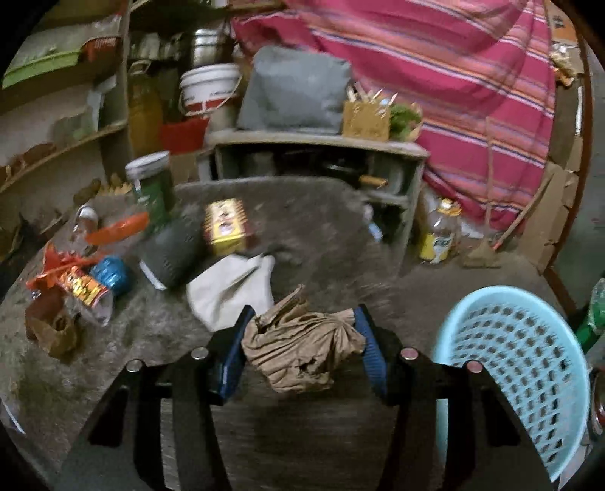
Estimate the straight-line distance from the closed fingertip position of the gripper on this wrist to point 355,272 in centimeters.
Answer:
12.4

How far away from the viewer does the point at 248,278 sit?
0.680ft

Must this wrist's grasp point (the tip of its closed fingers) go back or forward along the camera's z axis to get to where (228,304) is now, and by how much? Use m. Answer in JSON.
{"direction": "forward", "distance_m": 0.060}

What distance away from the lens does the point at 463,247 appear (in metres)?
1.080

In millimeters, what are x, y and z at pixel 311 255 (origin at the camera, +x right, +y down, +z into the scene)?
(9, 9, 266)

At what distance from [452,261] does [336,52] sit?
1.187 m

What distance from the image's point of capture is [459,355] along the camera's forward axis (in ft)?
0.819

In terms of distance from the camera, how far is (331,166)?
0.777 m

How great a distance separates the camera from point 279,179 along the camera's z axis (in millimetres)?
471

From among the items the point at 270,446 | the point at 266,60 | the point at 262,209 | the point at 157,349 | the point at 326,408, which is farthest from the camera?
the point at 266,60

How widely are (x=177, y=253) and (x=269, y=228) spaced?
5.30 inches

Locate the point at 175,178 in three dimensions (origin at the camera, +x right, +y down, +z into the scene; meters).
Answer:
(-0.467, -0.254, 0.734)

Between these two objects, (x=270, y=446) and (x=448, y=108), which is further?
(x=448, y=108)

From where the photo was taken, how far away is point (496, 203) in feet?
3.219

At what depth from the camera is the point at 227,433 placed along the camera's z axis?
10.9 cm

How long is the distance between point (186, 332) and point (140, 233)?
139mm

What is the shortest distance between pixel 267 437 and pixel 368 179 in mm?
723

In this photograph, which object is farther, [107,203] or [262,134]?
[262,134]

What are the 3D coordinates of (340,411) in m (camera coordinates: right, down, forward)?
(0.025, 0.108, 0.124)

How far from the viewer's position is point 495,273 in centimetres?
94.9

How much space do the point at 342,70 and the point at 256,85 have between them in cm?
36.8

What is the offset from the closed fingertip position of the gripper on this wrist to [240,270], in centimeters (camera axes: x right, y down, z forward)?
(-6.1, -1.5, 8.5)

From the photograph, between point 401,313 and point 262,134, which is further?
point 262,134

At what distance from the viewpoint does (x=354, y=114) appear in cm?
66.1

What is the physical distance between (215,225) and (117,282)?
14.8 centimetres

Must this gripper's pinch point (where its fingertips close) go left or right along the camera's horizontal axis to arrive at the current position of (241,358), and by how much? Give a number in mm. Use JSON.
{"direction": "left", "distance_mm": 27}

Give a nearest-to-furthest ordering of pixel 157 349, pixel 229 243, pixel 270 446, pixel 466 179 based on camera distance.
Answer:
pixel 270 446 → pixel 157 349 → pixel 229 243 → pixel 466 179
